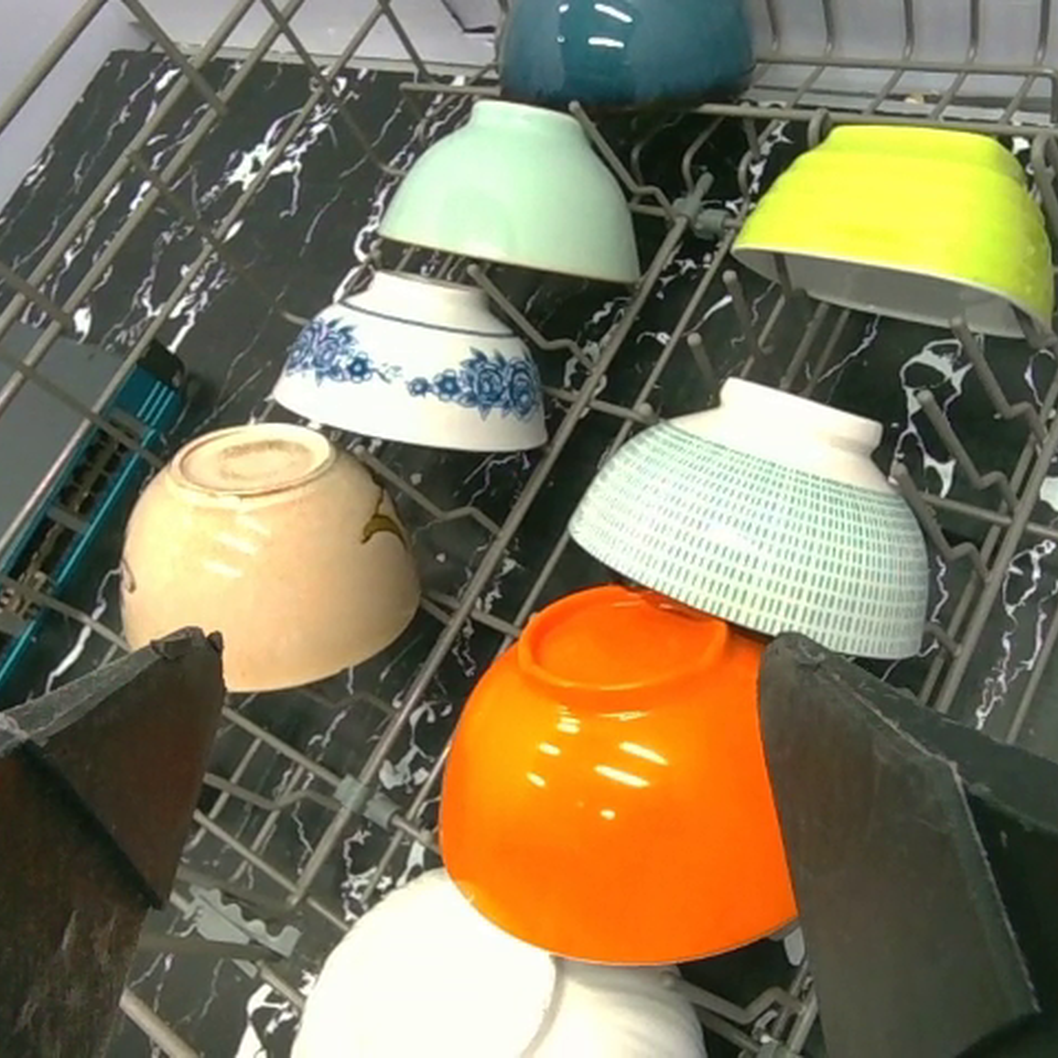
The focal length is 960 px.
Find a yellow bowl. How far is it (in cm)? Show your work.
Pixel: (904, 236)
Edge pixels: (754, 210), (1049, 261)
Apparent size = sqrt((1049 - 754)**2 + (261 - 210)**2) = 299 px
Physical size ~ 9.2 cm
Distance from the camera = focal length * physical size / apparent size = 960 * 9.2 / 299 = 29.5 cm
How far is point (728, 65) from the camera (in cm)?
41.9
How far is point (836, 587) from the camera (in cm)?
24.8
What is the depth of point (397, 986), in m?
0.24
